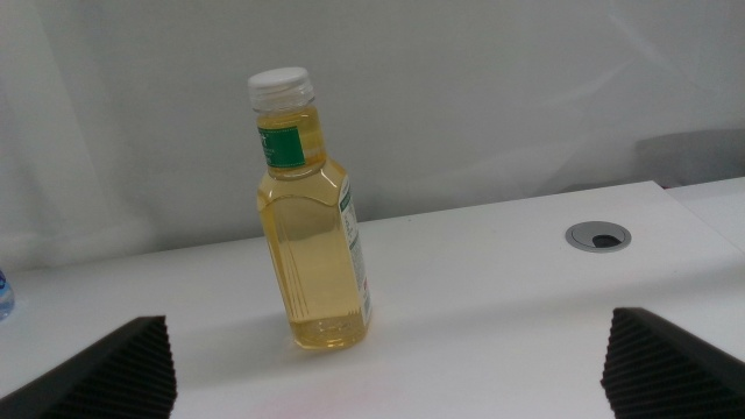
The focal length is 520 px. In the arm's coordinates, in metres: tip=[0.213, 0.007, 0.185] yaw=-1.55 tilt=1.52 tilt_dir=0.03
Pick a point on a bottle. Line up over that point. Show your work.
Bottle: pixel (304, 201)
Going straight down, the gripper lands: below the picture
Error right in the picture ≈ -0.056 m
Error up in the picture ≈ 0.211 m
Picture right, in the arm's axes = (cos(yaw), sin(yaw)) = (cos(-1.55), sin(-1.55)) = (0.021, -1.000)
Picture up, in the arm's axes = (-sin(yaw), cos(yaw)) = (1.000, 0.021)
Move = error right × picture right + error up × picture up = -0.056 × (0.021, -1.000) + 0.211 × (1.000, 0.021) = (0.210, 0.060) m
New position = tip + move = (0.213, 0.007) + (0.210, 0.060) = (0.423, 0.067) m
Length of the move = √(0.210² + 0.060²) = 0.218 m
Lined up to begin with (within 0.02 m)? 0.218 ≥ 0.02, so no
